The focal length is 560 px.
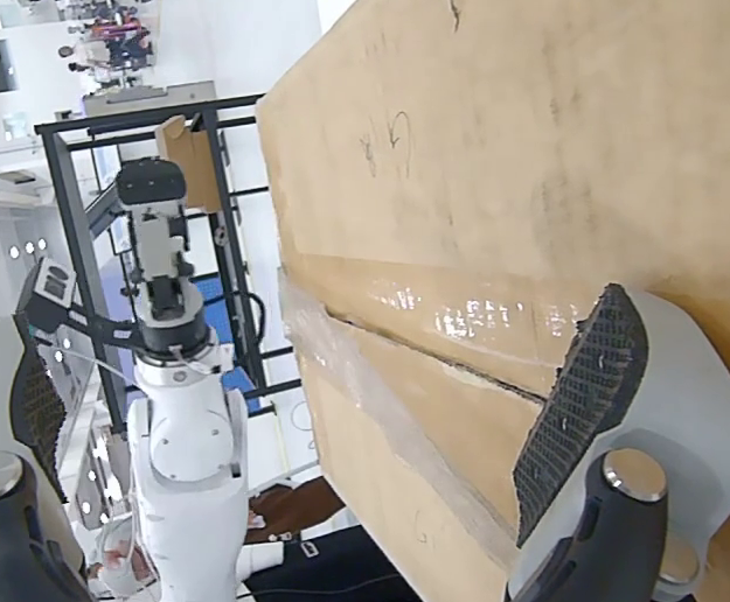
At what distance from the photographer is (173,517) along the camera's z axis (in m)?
0.497

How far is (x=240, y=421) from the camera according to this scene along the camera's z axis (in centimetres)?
52.5

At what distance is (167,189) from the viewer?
458mm

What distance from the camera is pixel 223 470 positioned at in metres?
0.514

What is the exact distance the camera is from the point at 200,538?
1.653 ft

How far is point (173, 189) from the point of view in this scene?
45.9cm

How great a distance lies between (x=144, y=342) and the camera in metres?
0.471
